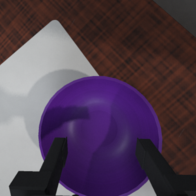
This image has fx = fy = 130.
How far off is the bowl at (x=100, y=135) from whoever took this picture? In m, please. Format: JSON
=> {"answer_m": 0.188}
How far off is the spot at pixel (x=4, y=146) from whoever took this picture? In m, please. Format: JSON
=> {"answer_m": 0.205}
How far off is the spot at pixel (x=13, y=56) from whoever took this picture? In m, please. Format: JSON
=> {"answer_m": 0.207}
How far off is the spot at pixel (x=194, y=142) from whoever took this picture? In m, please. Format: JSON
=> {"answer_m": 0.183}
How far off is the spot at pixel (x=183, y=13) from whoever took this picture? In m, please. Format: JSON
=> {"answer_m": 0.587}
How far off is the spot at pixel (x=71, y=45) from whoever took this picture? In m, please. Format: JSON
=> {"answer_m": 0.199}
